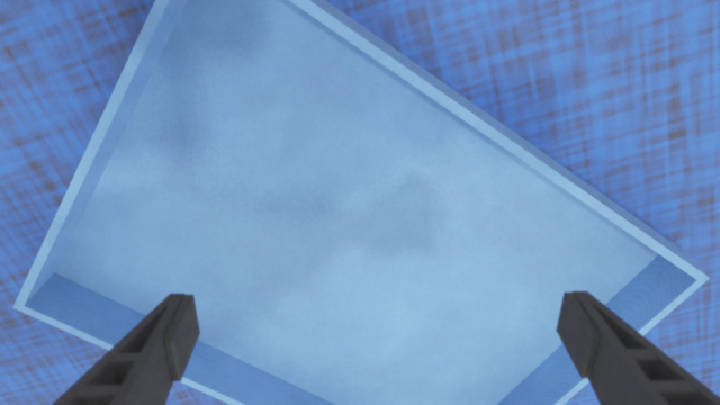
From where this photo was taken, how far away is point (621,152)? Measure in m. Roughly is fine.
0.27

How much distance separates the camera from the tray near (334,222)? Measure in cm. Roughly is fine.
28

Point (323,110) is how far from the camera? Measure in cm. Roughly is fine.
25

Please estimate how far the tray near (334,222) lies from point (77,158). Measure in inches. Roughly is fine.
5

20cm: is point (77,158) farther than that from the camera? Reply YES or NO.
YES

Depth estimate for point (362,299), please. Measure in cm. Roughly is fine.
30

